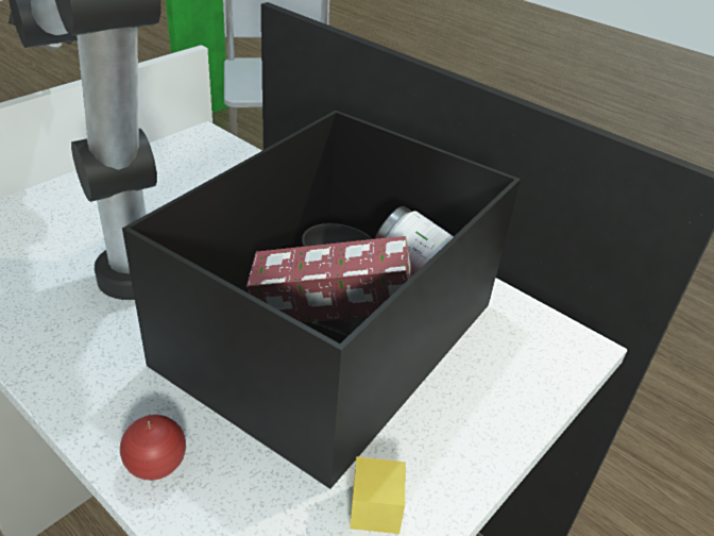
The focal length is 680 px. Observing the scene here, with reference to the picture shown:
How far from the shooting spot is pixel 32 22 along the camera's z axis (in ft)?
2.855

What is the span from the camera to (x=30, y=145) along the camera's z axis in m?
1.158

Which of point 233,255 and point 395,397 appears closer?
point 395,397

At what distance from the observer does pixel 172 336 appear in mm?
804

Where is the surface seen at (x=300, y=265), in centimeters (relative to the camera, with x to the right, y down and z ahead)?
(-7.1, -0.3, 85.3)

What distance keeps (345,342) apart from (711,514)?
5.294 ft

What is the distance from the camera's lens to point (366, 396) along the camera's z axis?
2.408 feet

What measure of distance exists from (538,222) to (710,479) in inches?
45.99

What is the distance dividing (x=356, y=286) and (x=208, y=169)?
571mm

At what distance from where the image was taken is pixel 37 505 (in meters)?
1.582

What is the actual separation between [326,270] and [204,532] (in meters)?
0.324

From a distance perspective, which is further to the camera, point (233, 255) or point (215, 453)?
point (233, 255)

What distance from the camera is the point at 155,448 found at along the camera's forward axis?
71.8 centimetres

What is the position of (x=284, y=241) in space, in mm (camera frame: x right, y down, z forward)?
(-111, -40, 1036)

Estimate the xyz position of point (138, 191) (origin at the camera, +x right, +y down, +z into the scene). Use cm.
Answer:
(-29.5, -10.3, 91.7)

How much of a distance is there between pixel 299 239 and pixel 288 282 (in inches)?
9.75

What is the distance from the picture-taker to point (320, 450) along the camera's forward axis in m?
0.734

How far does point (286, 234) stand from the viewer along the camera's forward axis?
3.389 ft

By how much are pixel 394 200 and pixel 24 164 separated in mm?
649

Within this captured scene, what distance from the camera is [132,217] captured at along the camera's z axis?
92.5cm
